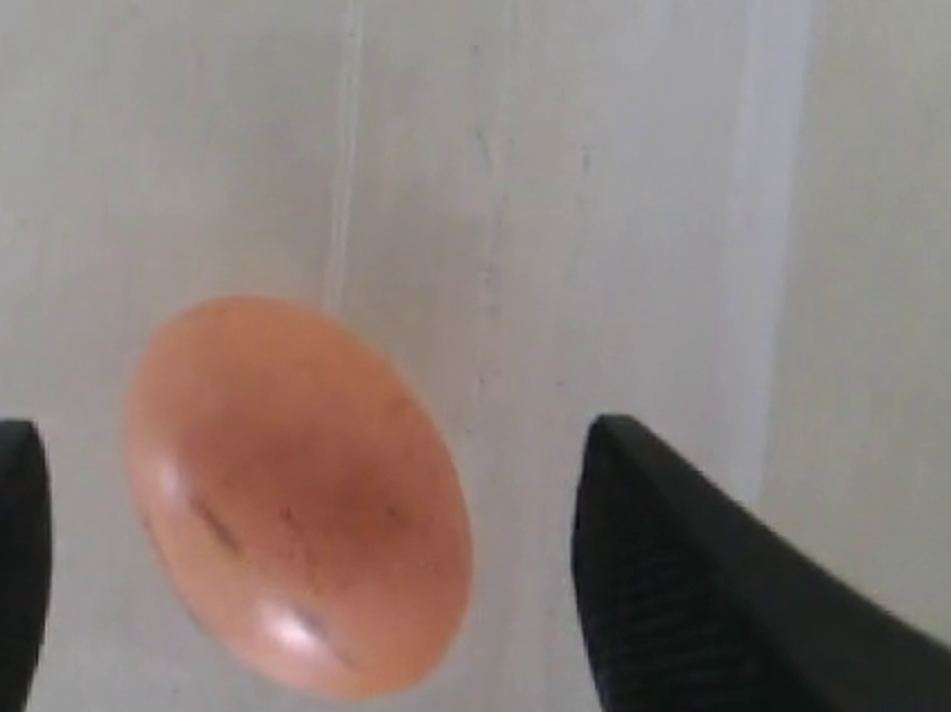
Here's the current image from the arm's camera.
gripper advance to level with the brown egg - 0.019 metres
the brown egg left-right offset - left 0.003 metres
